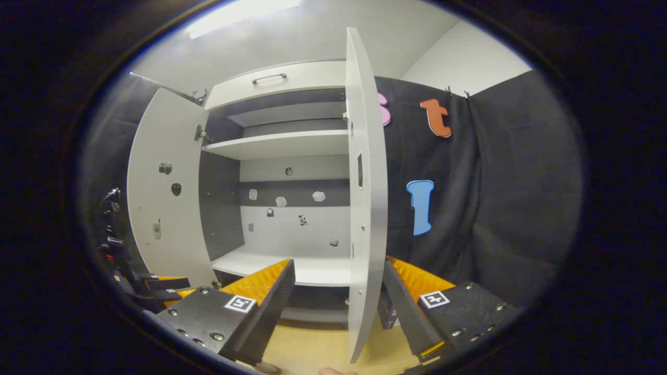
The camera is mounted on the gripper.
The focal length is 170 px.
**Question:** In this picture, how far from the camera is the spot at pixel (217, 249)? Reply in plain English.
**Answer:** The camera is 47.0 cm from the spot at pixel (217, 249).

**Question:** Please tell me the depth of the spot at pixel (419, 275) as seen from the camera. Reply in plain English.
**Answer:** Roughly 9.8 cm from the viewpoint.

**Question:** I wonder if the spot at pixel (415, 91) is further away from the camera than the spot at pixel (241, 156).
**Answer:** Yes

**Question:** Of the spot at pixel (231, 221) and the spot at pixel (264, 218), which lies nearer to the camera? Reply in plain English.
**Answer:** Looks like the spot at pixel (231, 221).

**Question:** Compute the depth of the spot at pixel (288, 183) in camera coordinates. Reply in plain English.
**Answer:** The camera is 68.9 cm from the spot at pixel (288, 183).

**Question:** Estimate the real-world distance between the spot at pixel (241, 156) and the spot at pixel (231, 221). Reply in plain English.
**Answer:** Around 30.7 cm, point to point.

